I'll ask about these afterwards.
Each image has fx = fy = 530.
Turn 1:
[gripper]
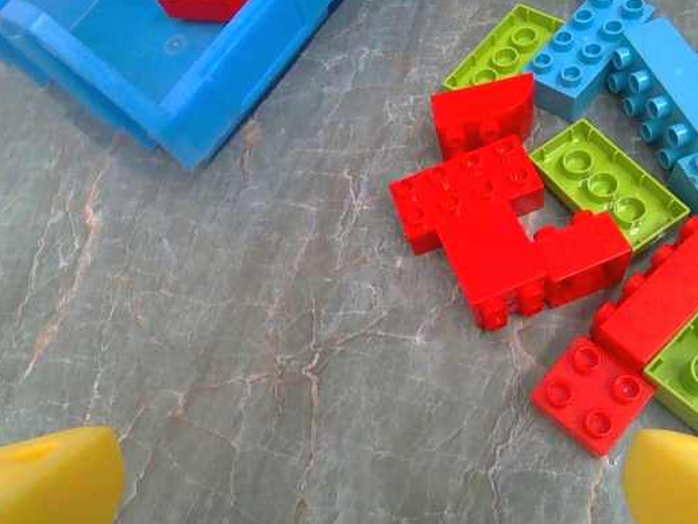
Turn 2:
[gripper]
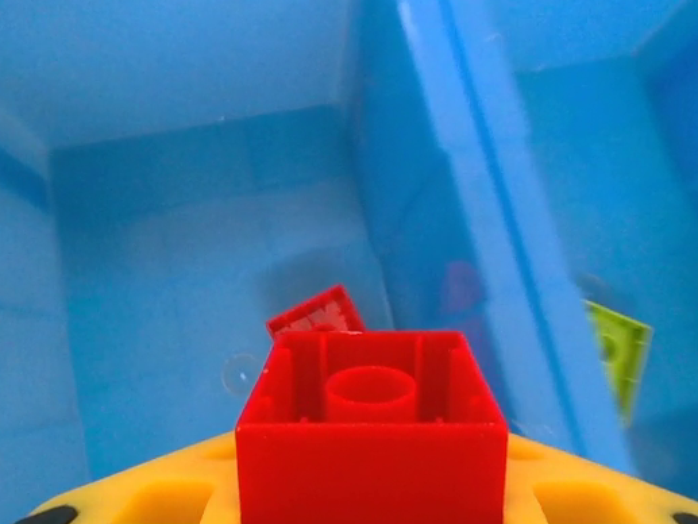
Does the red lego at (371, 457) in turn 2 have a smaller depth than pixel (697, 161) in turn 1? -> yes
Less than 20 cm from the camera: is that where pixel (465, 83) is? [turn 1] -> no
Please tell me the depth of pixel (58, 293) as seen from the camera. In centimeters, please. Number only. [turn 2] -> 20.9
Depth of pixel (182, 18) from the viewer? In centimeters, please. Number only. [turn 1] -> 37.5
